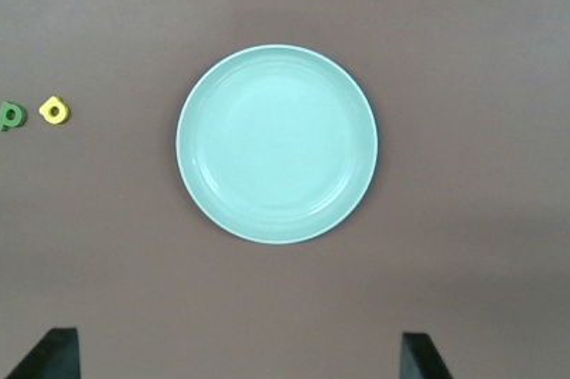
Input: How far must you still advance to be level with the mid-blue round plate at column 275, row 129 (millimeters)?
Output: 403
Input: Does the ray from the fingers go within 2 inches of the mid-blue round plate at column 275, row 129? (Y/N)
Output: Y
